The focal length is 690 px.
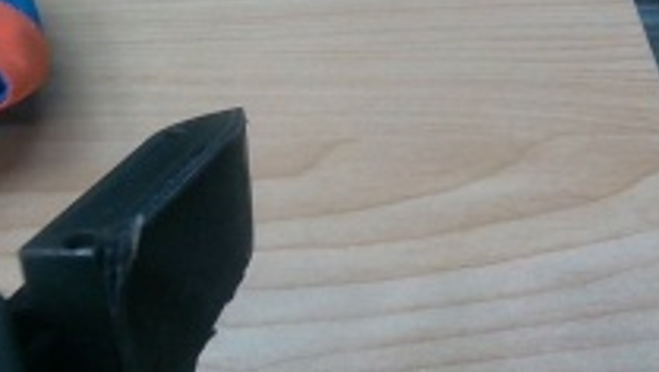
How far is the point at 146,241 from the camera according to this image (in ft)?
0.233

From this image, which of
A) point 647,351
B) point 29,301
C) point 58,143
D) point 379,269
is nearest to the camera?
point 29,301

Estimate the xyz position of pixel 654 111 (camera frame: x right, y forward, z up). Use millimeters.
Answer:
(89, 177, 20)

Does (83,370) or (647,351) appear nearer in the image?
(83,370)

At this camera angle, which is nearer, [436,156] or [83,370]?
[83,370]

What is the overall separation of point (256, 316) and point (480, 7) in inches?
5.13

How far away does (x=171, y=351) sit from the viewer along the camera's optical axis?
7.9 centimetres

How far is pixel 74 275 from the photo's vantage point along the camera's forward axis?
0.067 m

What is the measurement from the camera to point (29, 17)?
20.2 cm

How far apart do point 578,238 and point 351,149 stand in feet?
0.209

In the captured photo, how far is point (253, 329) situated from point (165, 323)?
2.98 inches

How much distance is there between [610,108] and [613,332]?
72 millimetres

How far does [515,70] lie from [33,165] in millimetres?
135

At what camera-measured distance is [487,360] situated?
0.136 meters

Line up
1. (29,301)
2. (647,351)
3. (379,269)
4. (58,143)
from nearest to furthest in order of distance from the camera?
1. (29,301)
2. (647,351)
3. (379,269)
4. (58,143)

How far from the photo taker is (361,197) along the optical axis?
0.172 meters

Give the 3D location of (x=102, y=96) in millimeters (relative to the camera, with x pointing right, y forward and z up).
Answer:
(-66, 214, 27)

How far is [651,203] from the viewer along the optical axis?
15.6cm

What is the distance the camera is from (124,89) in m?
0.215

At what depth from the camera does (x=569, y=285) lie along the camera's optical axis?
0.144 meters

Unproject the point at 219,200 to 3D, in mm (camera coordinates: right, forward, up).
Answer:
(-13, 87, -2)

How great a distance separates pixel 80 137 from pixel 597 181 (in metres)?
0.140

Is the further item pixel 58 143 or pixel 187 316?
pixel 58 143
